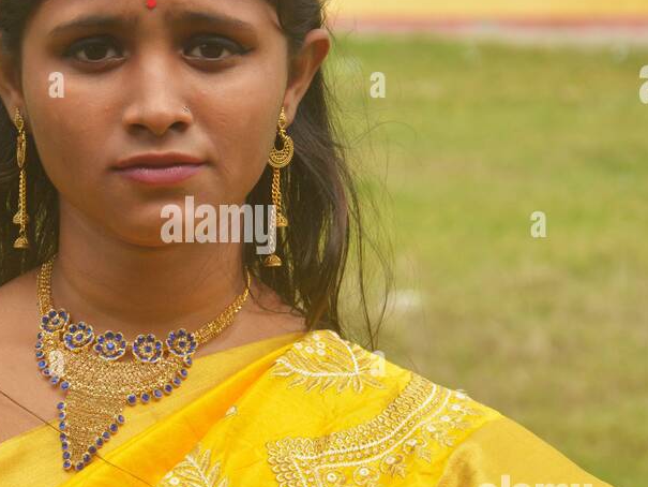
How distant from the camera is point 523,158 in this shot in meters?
11.7

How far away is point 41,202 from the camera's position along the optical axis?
8.53ft

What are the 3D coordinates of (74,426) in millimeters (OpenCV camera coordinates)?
(-323, 236, 2313)

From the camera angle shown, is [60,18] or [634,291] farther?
[634,291]

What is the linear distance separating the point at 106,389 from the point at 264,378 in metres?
0.21

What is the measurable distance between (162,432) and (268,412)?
142 mm

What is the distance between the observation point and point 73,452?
229cm

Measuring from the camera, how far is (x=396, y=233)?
8.98 metres

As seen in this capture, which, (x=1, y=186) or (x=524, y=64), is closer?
(x=1, y=186)

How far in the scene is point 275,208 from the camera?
2504mm

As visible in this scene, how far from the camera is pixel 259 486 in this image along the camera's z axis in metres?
2.26

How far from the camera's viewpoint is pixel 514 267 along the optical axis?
8.58 metres

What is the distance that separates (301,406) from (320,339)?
130 mm

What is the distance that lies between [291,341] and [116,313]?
0.24 metres

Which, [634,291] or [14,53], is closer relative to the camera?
[14,53]

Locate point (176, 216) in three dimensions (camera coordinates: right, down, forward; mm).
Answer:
(-185, -34, 2250)

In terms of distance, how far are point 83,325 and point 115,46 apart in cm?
40

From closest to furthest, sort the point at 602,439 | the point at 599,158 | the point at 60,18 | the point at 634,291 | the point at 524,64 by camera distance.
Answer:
1. the point at 60,18
2. the point at 602,439
3. the point at 634,291
4. the point at 599,158
5. the point at 524,64

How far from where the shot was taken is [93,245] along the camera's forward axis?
2.40 meters

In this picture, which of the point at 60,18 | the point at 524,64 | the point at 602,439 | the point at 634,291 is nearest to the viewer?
the point at 60,18

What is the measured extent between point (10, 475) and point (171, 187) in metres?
0.42

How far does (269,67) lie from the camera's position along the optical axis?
2.31m

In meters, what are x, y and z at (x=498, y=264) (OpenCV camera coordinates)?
(0.83, 0.10, 8.65)
